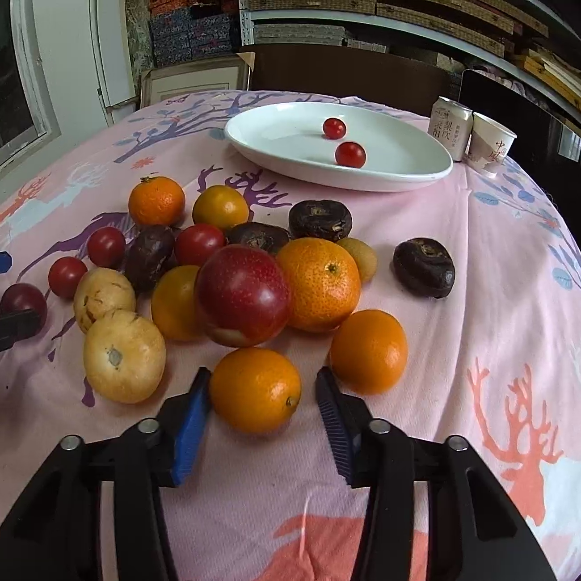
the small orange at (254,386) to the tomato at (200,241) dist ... 4 inches
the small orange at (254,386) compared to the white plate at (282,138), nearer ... The small orange
